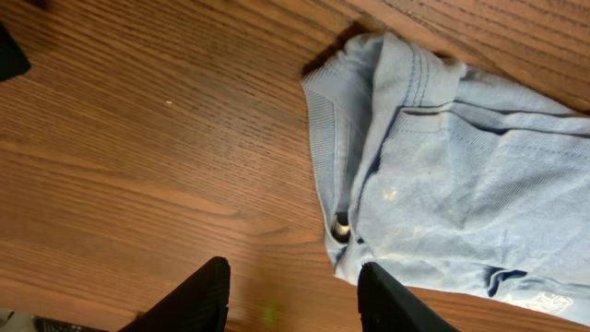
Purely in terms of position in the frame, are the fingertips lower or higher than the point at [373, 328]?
higher
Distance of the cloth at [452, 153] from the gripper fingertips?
4.7in
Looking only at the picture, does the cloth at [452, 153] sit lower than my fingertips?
no
